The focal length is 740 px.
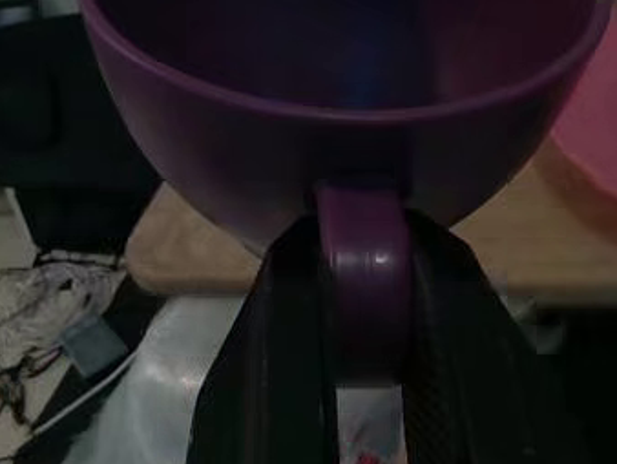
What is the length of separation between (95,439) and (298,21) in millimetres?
883

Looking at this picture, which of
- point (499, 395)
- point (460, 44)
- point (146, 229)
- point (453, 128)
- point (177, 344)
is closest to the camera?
point (499, 395)

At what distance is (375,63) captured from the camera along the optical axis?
0.17 meters

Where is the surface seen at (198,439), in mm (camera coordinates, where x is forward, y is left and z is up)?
(74, 11, -20)

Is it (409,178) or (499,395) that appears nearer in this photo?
(499,395)

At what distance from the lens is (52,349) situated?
1.30 m

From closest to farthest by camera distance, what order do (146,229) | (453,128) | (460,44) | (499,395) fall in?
(499,395) → (453,128) → (460,44) → (146,229)

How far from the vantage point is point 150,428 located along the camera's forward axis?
0.91 meters

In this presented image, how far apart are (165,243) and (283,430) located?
21.4 centimetres

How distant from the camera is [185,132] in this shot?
100mm

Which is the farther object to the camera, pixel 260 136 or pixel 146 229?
pixel 146 229

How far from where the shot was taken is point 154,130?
0.10 metres

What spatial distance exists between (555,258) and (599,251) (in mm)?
15

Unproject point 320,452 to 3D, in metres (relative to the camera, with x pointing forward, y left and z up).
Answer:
(0.068, -0.001, -0.019)

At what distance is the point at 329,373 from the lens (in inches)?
2.98

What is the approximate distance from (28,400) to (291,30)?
47.14 inches

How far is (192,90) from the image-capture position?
0.302 ft

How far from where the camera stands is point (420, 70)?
0.540ft

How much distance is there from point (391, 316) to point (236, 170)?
0.100 feet

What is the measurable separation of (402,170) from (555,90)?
0.98 inches

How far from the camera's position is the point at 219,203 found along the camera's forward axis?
11.3 cm

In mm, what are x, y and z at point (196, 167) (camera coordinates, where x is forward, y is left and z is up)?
(107, 16, 10)

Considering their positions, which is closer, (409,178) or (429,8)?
(409,178)
